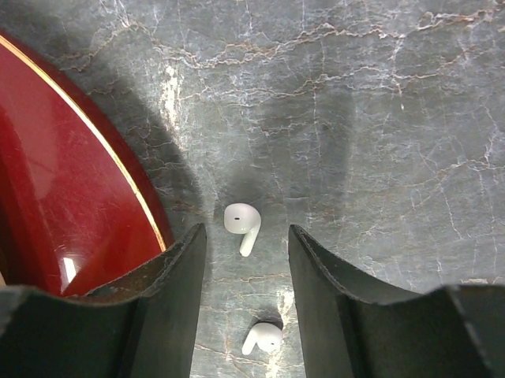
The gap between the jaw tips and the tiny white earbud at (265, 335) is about 3 inches.
